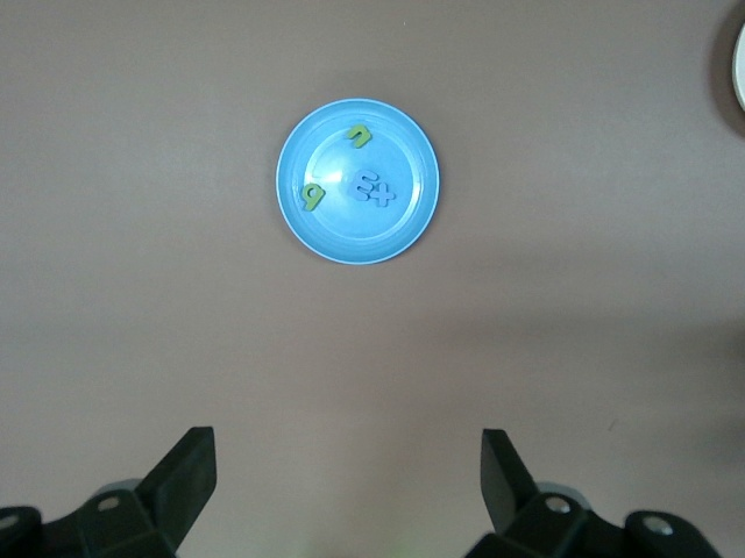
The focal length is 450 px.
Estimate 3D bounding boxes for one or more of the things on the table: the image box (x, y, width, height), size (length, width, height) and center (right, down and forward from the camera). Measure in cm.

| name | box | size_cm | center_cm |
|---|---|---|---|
| blue plastic plate | [276, 99, 163, 166] | [19.5, 19.5, 2.0] | [-1.8, -11.9, 56.5] |

